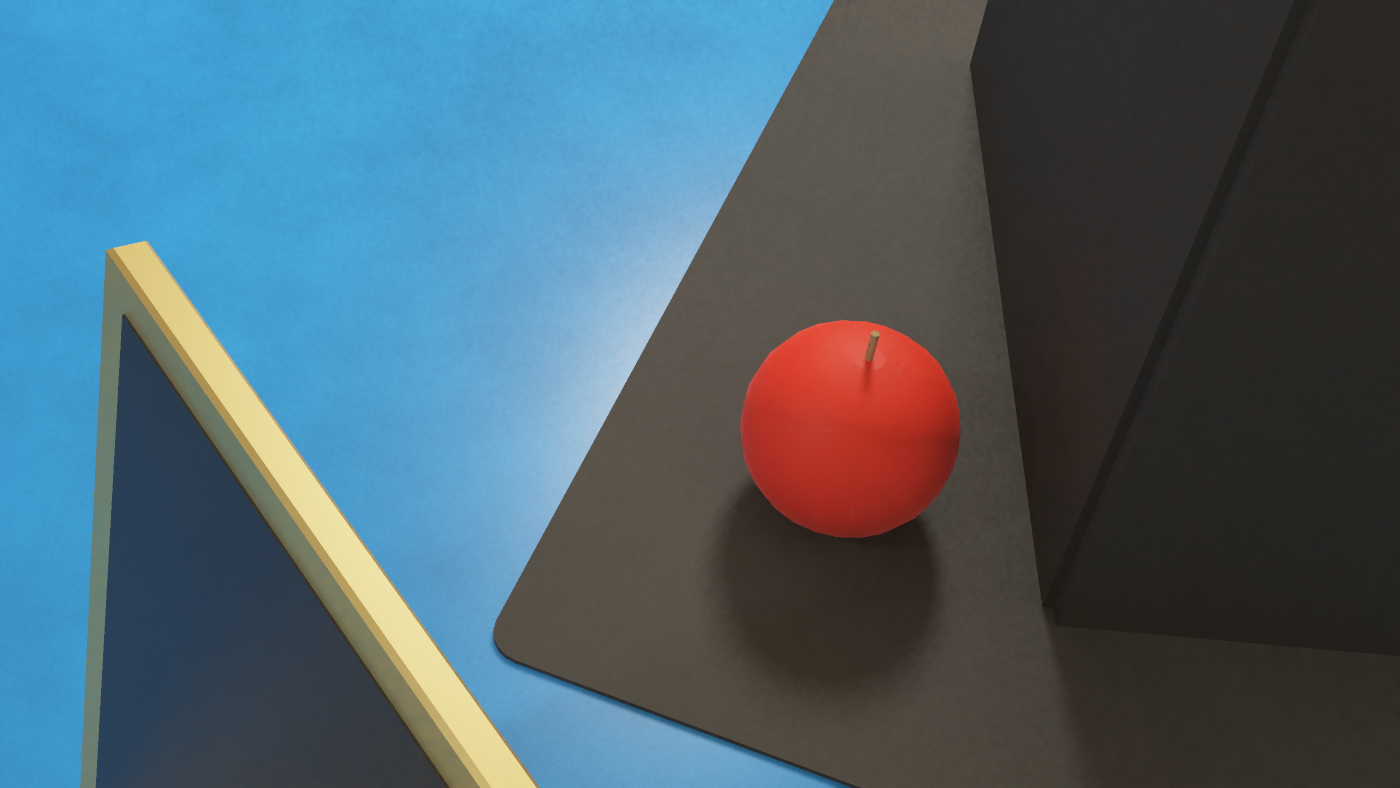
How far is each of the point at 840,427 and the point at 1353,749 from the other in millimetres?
178

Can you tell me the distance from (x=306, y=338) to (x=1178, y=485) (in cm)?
28.0

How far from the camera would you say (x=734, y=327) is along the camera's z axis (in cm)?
65.6

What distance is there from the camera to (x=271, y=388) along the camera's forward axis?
0.61 meters

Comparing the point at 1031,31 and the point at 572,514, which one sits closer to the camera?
the point at 572,514

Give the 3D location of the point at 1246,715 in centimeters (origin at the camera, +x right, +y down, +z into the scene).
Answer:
(16.1, 9.5, 57.1)

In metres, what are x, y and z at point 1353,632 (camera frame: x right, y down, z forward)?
(0.197, 0.072, 0.585)

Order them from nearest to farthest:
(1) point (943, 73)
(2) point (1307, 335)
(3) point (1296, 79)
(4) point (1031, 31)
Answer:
(3) point (1296, 79), (2) point (1307, 335), (4) point (1031, 31), (1) point (943, 73)

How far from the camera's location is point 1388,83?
0.44 meters

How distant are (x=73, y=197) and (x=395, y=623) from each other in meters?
0.41

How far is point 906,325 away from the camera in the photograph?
668mm

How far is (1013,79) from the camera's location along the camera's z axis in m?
0.70

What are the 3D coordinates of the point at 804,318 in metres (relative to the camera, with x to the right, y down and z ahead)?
(0.036, -0.026, 0.664)

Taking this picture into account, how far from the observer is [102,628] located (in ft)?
1.35

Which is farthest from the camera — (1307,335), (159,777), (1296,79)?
(1307,335)

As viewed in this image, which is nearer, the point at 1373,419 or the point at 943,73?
the point at 1373,419

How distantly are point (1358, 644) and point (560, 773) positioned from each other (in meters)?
0.25

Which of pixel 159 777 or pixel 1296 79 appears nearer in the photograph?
pixel 159 777

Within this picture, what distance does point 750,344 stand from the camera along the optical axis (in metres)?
0.65

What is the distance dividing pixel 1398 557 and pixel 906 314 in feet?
0.61

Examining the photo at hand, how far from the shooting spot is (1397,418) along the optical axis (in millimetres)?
517

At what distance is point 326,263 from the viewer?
0.66 m

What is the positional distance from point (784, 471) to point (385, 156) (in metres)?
0.22
